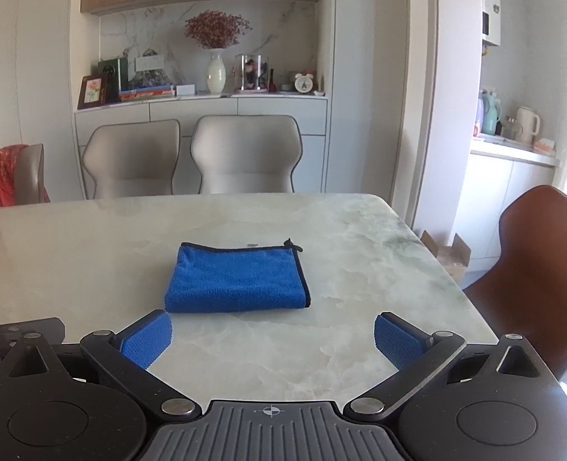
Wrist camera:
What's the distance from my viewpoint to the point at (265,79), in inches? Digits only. 59.6
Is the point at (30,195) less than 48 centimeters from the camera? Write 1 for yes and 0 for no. 0
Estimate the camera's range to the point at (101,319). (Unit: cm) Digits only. 36.5
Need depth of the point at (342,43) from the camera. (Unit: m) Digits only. 1.244
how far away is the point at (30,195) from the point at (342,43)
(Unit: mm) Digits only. 1458
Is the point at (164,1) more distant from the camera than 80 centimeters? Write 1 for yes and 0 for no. 1
